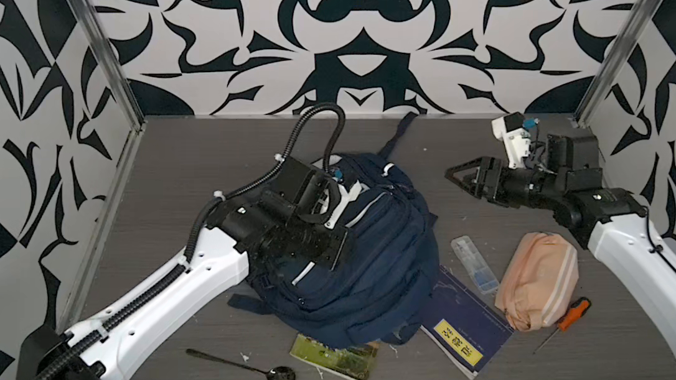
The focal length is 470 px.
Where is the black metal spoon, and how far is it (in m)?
(283, 377), 0.807 m
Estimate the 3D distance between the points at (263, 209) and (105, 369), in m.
0.25
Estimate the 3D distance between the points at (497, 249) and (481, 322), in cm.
17.1
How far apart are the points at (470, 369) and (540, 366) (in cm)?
13.8
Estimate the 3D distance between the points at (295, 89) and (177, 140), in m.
0.34
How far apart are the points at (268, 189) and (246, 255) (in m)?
0.11
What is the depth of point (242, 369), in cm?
84.4
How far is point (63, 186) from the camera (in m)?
0.97
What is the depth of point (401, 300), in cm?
72.2
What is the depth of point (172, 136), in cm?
123.8
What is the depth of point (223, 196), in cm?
58.7
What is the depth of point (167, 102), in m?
1.25
